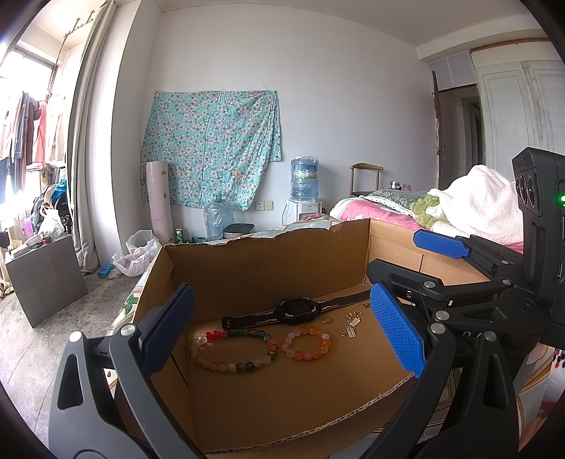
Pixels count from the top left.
Question: Identify the one closer to the camera: the spot at pixel (x=378, y=146) or the spot at pixel (x=198, y=121).
Answer: spot at pixel (x=198, y=121)

Question: what depth is the spot at pixel (x=261, y=123) at
Give it in metres.
Answer: 1.9

Question: How far back from the lens is the spot at pixel (x=393, y=65), in metres?
Answer: 1.8

Question: What's the camera's distance to the spot at pixel (x=272, y=303), in metres?
Answer: 0.3

Question: how far away is the spot at pixel (x=405, y=71) from the camera in this shot
Give it in metres.
Answer: 1.8

Question: Length of the straight line joining the spot at pixel (x=393, y=65) and the spot at pixel (x=405, y=71), in metres?
Answer: 0.2

